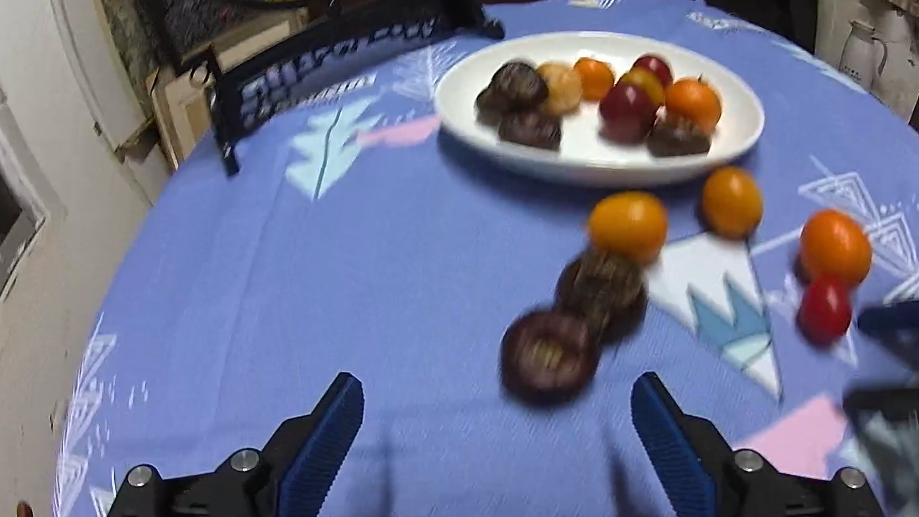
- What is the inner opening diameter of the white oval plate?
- 23.8 cm
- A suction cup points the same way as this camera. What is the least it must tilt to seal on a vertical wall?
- 46°
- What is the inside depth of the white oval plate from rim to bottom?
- 3.1 cm
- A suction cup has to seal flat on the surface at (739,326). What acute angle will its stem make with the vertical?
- 0°
